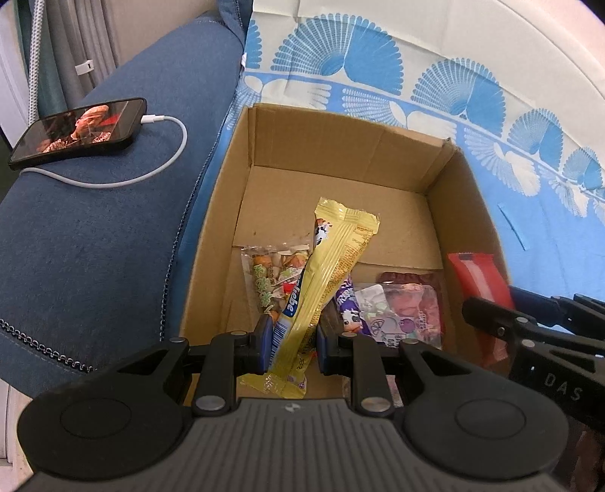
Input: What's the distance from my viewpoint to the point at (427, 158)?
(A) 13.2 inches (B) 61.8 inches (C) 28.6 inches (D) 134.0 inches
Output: A
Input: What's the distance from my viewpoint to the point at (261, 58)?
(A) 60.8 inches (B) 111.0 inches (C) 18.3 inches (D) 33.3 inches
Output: C
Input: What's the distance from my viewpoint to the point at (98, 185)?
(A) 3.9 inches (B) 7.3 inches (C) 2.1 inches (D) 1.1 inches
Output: B
